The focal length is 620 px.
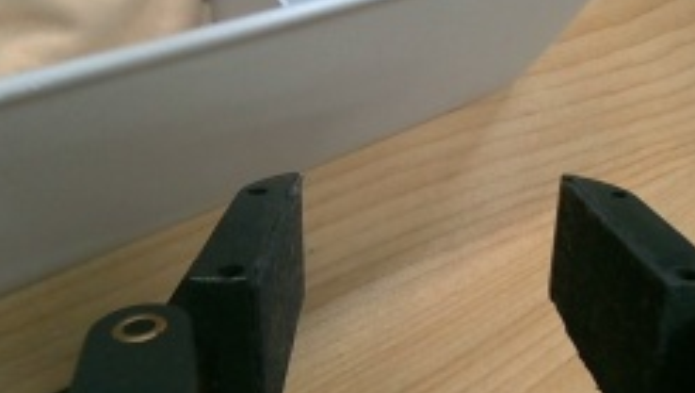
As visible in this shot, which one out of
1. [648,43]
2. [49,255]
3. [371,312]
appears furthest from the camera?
[648,43]

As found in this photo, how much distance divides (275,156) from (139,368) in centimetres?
9.5

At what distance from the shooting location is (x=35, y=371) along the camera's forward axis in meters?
0.137

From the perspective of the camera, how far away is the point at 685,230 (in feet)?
0.687

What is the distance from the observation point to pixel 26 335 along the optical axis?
5.49 inches

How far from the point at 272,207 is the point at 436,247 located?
3.88 inches

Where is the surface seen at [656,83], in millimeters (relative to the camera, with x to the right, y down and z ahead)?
(126, -46, 244)

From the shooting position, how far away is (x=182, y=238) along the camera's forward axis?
0.524 ft

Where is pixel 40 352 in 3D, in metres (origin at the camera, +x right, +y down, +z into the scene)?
(-0.068, 0.034, 0.139)

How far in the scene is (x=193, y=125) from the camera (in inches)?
4.51

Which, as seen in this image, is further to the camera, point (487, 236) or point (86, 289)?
point (487, 236)

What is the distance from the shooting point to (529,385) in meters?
0.166

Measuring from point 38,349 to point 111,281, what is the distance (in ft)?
0.070

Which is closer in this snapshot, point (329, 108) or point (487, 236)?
point (329, 108)

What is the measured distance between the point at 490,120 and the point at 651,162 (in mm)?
65

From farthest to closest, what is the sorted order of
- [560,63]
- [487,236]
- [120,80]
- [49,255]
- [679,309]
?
[560,63], [487,236], [49,255], [120,80], [679,309]

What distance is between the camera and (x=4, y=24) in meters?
0.128

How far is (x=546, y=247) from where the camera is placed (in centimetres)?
19.0

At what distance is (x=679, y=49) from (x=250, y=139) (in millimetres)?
215

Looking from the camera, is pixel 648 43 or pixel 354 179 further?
pixel 648 43

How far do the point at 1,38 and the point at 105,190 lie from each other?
4.1 centimetres

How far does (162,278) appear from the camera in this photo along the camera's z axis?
0.153 metres

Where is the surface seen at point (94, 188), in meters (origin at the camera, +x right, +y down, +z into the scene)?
(-0.047, -0.002, 0.115)
